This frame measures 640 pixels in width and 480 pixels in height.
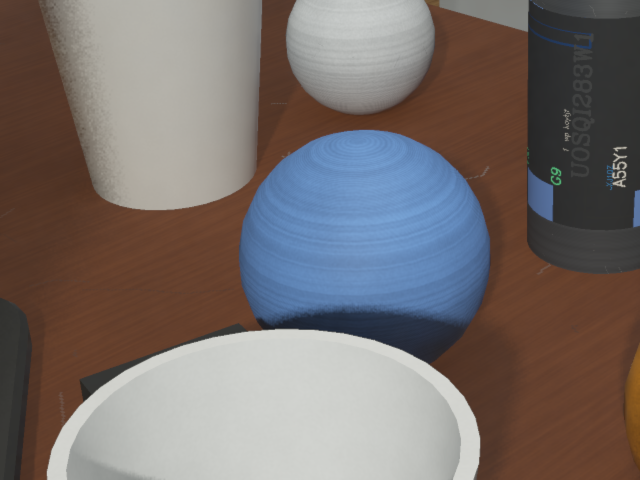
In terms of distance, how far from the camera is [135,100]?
45.1 cm

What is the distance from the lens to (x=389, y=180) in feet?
1.122

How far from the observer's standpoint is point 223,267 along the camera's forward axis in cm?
43.7

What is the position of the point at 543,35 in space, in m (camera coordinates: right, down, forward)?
(0.064, -0.058, 0.394)

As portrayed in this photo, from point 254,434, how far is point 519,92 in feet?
1.041

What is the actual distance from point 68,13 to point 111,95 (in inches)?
1.17

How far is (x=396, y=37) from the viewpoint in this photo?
1.648 ft

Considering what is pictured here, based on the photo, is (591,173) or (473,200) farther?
(591,173)

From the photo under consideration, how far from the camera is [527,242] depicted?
43.8cm

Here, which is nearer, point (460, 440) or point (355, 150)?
point (460, 440)

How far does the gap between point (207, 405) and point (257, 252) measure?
102 mm

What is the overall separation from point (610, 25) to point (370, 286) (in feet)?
0.351

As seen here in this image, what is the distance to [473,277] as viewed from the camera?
1.150ft

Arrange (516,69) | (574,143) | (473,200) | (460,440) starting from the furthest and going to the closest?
(516,69) → (574,143) → (473,200) → (460,440)

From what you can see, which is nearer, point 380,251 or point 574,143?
point 380,251

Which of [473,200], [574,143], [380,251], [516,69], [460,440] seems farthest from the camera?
[516,69]

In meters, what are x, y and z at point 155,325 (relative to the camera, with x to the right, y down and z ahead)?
(-0.048, 0.025, 0.409)

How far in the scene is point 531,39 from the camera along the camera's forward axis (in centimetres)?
40.2

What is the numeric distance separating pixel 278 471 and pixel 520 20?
2.632 meters

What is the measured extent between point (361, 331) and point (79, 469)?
12.5 cm

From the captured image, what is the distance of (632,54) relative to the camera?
385 millimetres

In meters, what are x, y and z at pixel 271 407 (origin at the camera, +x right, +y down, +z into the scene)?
(-0.009, 0.031, 0.255)

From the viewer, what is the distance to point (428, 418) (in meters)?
0.237
